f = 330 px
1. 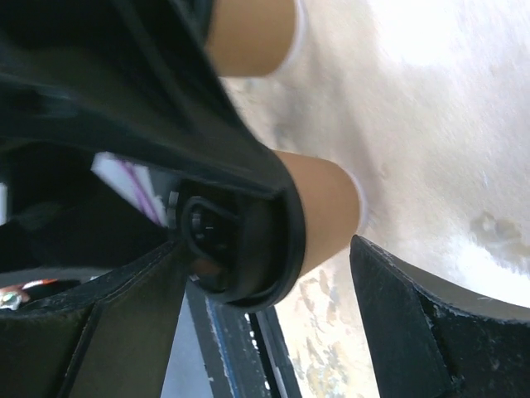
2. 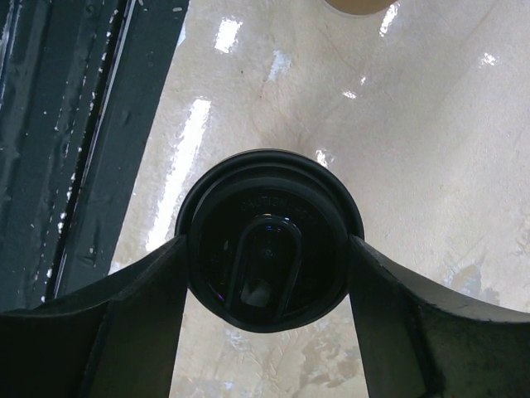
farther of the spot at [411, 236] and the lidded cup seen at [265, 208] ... the spot at [411, 236]
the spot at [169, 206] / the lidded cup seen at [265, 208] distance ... 0.130 metres
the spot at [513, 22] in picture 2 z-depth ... 0.214 metres
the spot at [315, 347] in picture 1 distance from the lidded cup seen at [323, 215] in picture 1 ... 0.148 metres
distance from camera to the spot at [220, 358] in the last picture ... 0.272 metres
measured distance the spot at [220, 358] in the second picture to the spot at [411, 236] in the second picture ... 0.185 metres
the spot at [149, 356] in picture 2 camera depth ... 0.096 metres
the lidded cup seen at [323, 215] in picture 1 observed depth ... 0.164 metres
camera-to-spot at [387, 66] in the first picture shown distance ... 0.187 metres
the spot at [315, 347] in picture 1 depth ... 0.263 metres
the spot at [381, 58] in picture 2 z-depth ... 0.220 metres
